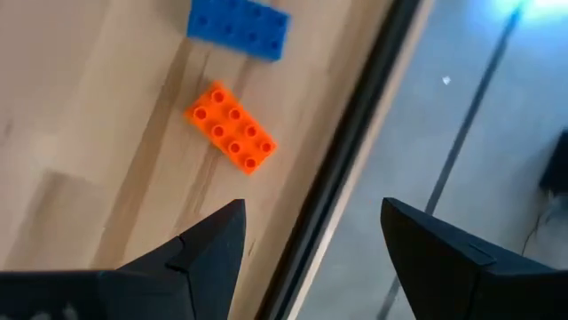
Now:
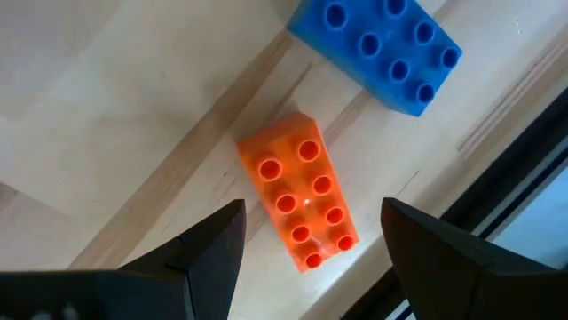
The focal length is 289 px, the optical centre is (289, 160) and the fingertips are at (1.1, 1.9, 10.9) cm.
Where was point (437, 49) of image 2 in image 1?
[270, 18]
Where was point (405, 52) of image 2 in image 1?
[252, 26]
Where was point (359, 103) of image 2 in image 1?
[248, 66]
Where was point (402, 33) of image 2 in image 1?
[245, 16]
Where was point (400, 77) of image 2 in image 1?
[254, 40]
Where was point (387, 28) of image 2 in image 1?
[236, 16]
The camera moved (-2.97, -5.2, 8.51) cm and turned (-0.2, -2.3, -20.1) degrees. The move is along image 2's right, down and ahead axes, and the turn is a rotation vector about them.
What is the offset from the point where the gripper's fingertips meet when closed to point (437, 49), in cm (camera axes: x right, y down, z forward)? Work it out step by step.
In image 1: (270, 18)
Lens distortion: small
With the camera's turn undone = (270, 18) rotated by (0.2, 2.3, 20.1) degrees = (332, 21)
Disparity in x = 332 − 437 = -105 px
Pixels from centre = 332 − 289 = 43 px
Depth = (focal length × move right − pixels from centre × move ahead) / disparity = (289 × (-2.97) − 43 × 8.51) / (-105) = (-858.33 − 365.93) / (-105) = -1224.26 / (-105) = 11.7 cm
Right of the camera = (x − centre x) × depth / focal length = (437 − 289) × 11.7 / 289 = 6.0 cm
Down from the camera = (y − centre y) × depth / focal length = (49 − 160) × 11.7 / 289 = -4.5 cm
Offset = (right, down, depth) − fingertips = (6.0, -4.5, 11.7) − (1.1, 1.9, 10.9) = (4.9, -6.4, 0.8) cm
Between the fingers? no
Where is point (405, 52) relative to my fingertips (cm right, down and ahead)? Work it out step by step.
In image 1: (252, 26)
Lens distortion: small
With the camera's turn undone = (252, 26) rotated by (0.2, 2.3, 20.1) degrees = (312, 22)
Disparity in x = 312 − 405 = -93 px
Pixels from centre = 312 − 289 = 23 px
Depth = (focal length × move right − pixels from centre × move ahead) / disparity = (289 × (-2.97) − 23 × 8.51) / (-93) = (-858.33 − 195.73) / (-93) = -1054.06 / (-93) = 11.3 cm
Right of the camera = (x − centre x) × depth / focal length = (405 − 289) × 11.3 / 289 = 4.5 cm
Down from the camera = (y − centre y) × depth / focal length = (52 − 160) × 11.3 / 289 = -4.2 cm
Offset = (right, down, depth) − fingertips = (4.5, -4.2, 11.3) − (1.1, 1.9, 10.9) = (3.4, -6.1, 0.4) cm
Between the fingers? no
